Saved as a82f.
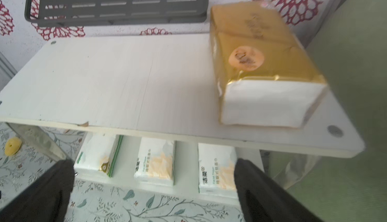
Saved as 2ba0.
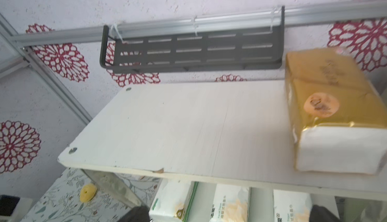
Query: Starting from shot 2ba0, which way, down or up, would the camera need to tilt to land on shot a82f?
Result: down
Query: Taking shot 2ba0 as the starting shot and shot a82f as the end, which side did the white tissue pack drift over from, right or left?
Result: right
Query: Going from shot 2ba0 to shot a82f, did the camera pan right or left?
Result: right
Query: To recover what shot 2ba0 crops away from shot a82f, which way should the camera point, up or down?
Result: down
